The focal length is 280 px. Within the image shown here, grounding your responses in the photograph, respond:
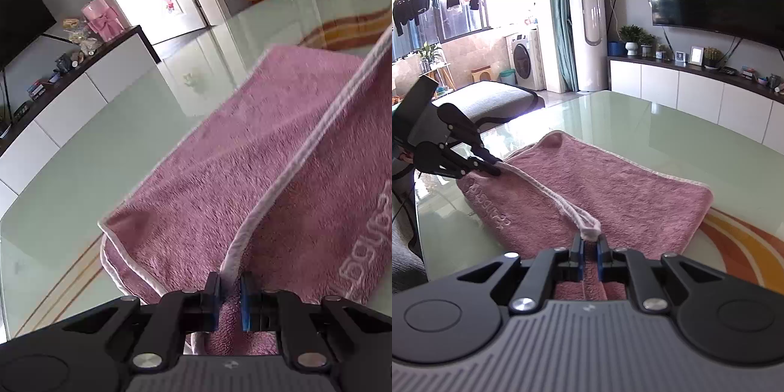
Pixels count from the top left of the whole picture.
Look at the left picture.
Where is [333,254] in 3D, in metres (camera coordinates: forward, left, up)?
(0.153, -0.082, -0.034)

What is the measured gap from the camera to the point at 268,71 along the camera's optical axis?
0.336m

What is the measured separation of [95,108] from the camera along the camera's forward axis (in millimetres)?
1480

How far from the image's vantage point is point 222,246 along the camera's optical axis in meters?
0.210

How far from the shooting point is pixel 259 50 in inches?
16.79

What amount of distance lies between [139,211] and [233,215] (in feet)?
0.325

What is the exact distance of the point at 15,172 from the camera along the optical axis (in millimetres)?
1348

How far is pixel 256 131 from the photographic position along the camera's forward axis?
0.272 meters

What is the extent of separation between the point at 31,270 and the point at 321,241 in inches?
14.81

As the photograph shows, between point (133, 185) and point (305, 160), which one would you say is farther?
point (133, 185)

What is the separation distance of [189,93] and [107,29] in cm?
141.8

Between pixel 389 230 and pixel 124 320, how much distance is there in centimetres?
16.1

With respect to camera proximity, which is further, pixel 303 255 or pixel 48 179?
pixel 48 179

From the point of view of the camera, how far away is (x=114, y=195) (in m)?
0.348

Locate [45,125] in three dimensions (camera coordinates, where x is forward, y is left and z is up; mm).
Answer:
(1350, 823, 388)

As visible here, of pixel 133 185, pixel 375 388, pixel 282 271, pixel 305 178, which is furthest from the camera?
pixel 133 185

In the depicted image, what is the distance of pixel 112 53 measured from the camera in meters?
1.381
